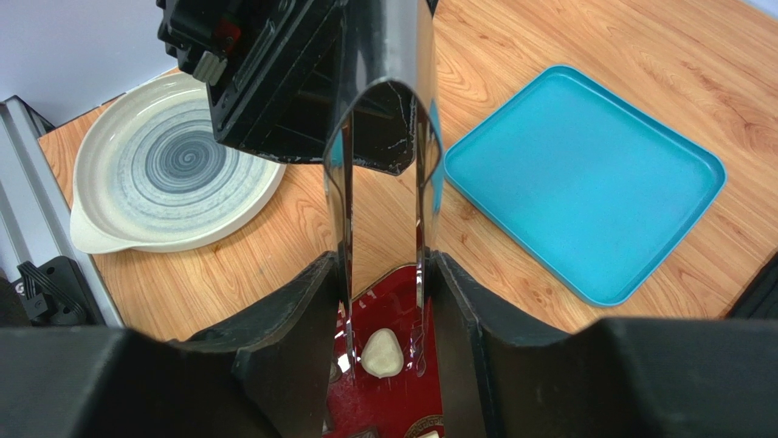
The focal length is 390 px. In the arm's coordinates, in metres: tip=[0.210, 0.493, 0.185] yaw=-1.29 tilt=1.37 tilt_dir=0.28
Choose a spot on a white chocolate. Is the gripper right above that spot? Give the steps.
White chocolate: pixel (382, 353)
Going straight down, the gripper lands at: (389, 338)
Error right in the image ≈ -0.005 m
Error up in the image ≈ -0.011 m
Image right, in the arm's axes = (cos(yaw), sin(yaw)) = (cos(-1.29), sin(-1.29)) = (0.277, -0.961)
Image up, in the arm's axes = (-sin(yaw), cos(yaw)) = (0.961, 0.277)
Move = error right × image right + error up × image up = -0.005 × (0.277, -0.961) + (-0.011) × (0.961, 0.277) = (-0.012, 0.002) m
Goal = tip + move = (0.210, 0.493) + (-0.012, 0.002) = (0.198, 0.495) m
Length of the move = √((-0.012)² + 0.002²) = 0.012 m
Lined up (within 0.02 m)? 0.012 < 0.02, so yes
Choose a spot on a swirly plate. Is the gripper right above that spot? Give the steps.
Swirly plate: pixel (168, 189)
Going straight down, the gripper lands at: (389, 338)
Error right in the image ≈ -0.193 m
Error up in the image ≈ 0.128 m
Image right, in the arm's axes = (cos(yaw), sin(yaw)) = (cos(-1.29), sin(-1.29)) = (0.277, -0.961)
Image up, in the arm's axes = (-sin(yaw), cos(yaw)) = (0.961, 0.277)
Move = error right × image right + error up × image up = -0.193 × (0.277, -0.961) + 0.128 × (0.961, 0.277) = (0.070, 0.221) m
Goal = tip + move = (0.210, 0.493) + (0.070, 0.221) = (0.280, 0.714) m
Length of the move = √(0.070² + 0.221²) = 0.232 m
Lined up (within 0.02 m)? 0.232 ≥ 0.02, so no
